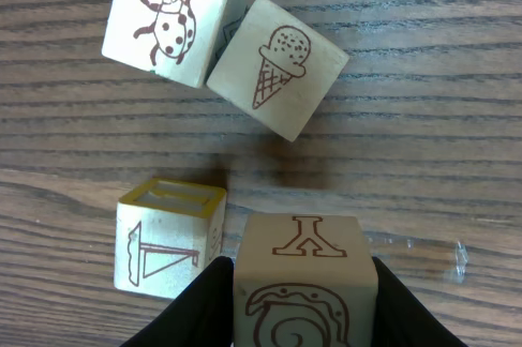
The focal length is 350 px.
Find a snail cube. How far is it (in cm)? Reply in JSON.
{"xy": [304, 291], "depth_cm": 7.1}
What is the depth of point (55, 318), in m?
0.151
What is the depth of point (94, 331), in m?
0.152
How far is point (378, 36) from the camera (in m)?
0.121
